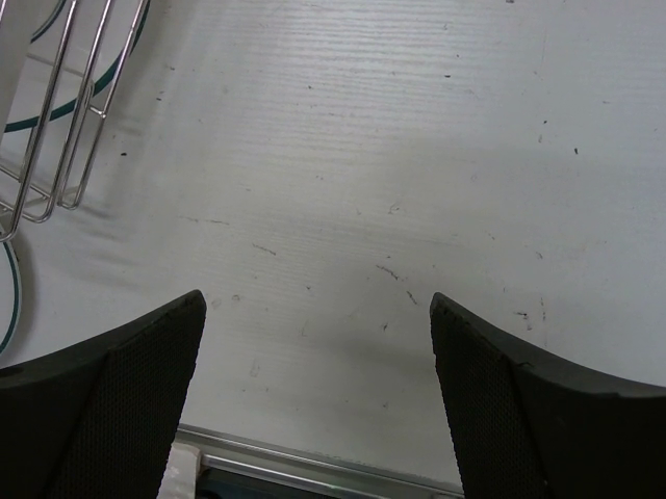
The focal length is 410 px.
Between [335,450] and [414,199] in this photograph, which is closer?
[414,199]

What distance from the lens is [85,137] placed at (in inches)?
10.45

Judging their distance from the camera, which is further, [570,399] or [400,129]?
[400,129]

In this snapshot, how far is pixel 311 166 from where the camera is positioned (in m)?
0.25

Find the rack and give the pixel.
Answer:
(77, 116)

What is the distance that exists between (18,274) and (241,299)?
0.17 m

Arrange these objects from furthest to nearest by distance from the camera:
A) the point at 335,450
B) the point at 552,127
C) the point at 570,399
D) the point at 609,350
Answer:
the point at 335,450
the point at 609,350
the point at 552,127
the point at 570,399

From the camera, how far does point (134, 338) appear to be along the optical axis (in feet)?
0.32

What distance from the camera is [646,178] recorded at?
0.22m

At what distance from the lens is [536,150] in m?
0.23

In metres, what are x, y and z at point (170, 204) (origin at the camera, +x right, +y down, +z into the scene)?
(-0.107, -0.034, 0.267)

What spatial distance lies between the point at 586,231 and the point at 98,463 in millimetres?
248

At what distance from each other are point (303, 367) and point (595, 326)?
0.603 feet

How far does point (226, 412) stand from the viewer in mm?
296

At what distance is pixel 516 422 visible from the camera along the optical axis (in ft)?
0.26

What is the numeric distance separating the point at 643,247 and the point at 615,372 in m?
0.08

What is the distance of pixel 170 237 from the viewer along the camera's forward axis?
27.2 centimetres

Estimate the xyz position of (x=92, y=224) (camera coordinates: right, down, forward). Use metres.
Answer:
(-0.167, -0.022, 0.280)
